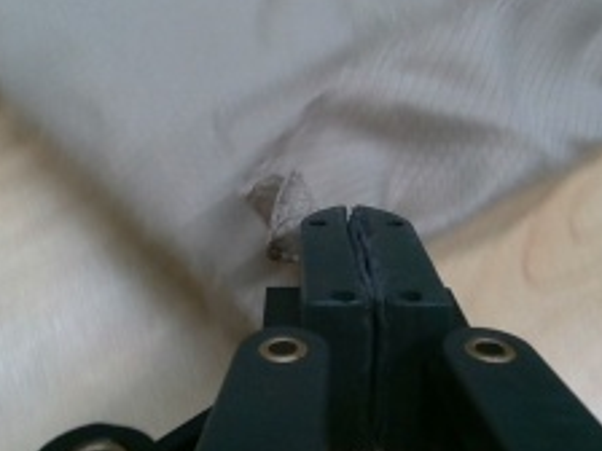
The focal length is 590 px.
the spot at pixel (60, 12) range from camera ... 17.2 centimeters
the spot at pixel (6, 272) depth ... 13.2 centimeters
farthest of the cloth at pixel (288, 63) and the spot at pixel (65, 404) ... the cloth at pixel (288, 63)
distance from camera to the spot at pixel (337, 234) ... 9.8 centimeters
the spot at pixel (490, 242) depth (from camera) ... 15.4 centimeters
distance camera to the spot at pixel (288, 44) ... 17.7 centimeters
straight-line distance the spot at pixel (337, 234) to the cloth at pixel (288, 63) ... 9.1 centimeters
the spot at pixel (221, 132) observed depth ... 15.6 centimeters
